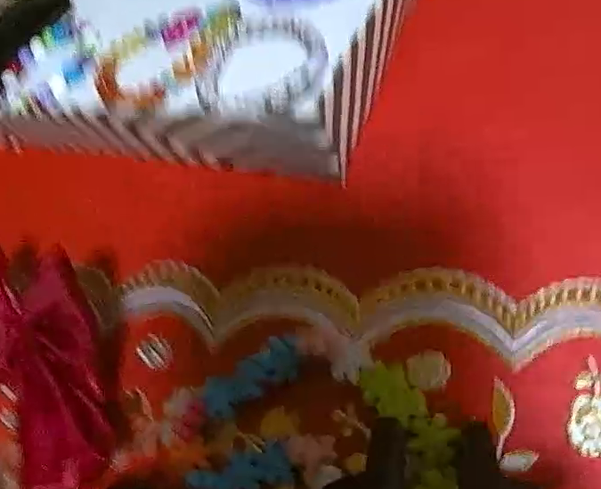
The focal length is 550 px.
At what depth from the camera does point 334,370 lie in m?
0.151

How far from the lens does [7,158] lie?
0.849 feet

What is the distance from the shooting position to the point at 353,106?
17.0 centimetres

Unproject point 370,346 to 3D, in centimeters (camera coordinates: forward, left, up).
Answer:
(15.1, -1.9, -2.8)

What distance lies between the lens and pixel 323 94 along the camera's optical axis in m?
0.149

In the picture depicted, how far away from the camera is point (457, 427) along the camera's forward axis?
13.3 centimetres

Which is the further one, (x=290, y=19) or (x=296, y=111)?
(x=290, y=19)

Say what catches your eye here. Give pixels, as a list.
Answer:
- flower bracelet (421, 436)

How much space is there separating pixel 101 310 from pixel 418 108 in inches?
5.26

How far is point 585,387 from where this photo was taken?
0.410 feet

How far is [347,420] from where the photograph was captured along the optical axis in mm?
143

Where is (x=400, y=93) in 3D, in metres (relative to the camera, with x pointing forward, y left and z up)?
(0.189, -0.034, 0.055)

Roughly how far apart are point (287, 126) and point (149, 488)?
11.7 centimetres

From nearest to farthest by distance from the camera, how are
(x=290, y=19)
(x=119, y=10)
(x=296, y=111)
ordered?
(x=296, y=111) < (x=290, y=19) < (x=119, y=10)

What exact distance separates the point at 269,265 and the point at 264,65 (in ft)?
0.292

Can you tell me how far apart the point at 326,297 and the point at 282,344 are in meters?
0.019

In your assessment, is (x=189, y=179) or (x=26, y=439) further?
(x=189, y=179)

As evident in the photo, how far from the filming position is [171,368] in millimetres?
169
